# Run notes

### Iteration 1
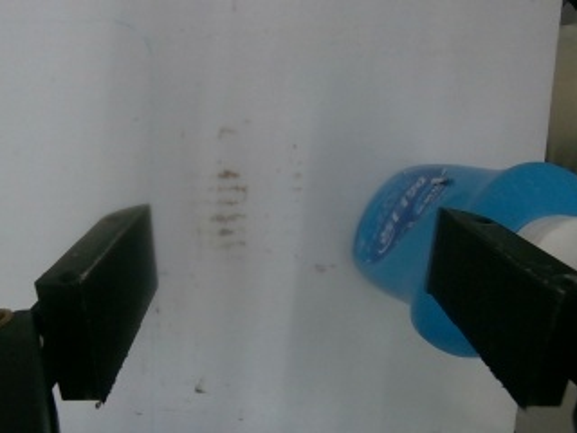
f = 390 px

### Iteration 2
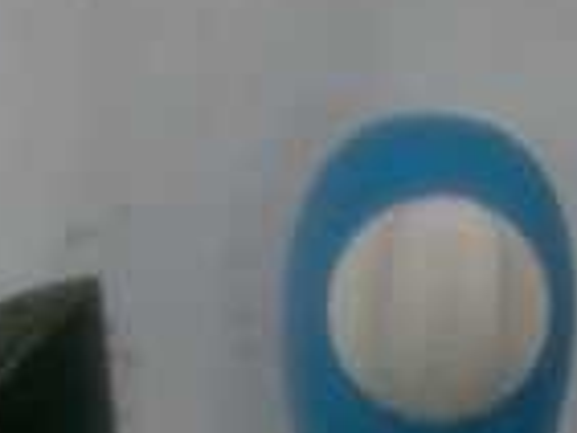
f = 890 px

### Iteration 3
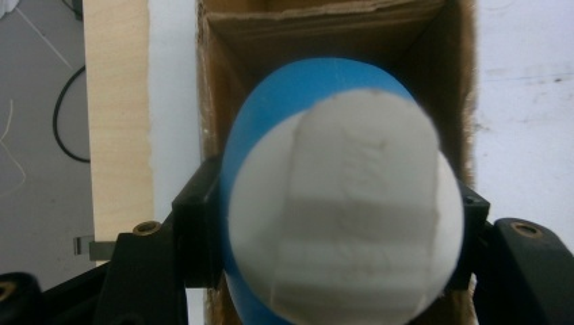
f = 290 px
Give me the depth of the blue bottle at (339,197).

~6.1 centimetres

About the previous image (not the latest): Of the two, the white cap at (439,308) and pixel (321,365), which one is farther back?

pixel (321,365)

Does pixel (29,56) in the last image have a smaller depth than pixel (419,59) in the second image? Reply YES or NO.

NO

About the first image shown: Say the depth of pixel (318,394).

~31.9 centimetres

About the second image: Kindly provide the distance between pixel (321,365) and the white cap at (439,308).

~3.2 centimetres

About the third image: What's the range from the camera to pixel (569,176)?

~24.3 centimetres

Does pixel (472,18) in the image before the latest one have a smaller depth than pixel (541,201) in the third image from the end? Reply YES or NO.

NO

